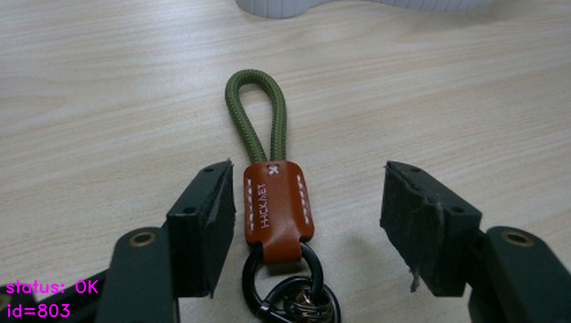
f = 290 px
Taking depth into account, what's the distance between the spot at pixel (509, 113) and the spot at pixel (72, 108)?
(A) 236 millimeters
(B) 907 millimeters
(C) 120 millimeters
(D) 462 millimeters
A
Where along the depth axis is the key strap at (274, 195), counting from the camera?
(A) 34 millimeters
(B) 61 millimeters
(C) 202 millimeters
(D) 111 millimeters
D
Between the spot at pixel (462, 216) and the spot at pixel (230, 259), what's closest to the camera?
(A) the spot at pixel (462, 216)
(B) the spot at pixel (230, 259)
A
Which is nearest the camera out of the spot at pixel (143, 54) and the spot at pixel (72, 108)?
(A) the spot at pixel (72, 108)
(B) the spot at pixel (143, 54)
A
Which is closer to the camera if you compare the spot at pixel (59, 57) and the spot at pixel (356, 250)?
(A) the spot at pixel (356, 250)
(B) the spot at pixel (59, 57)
A
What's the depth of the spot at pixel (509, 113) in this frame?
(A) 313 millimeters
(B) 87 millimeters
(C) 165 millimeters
C
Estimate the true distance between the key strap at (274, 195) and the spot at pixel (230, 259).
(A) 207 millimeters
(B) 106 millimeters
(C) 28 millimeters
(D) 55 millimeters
C
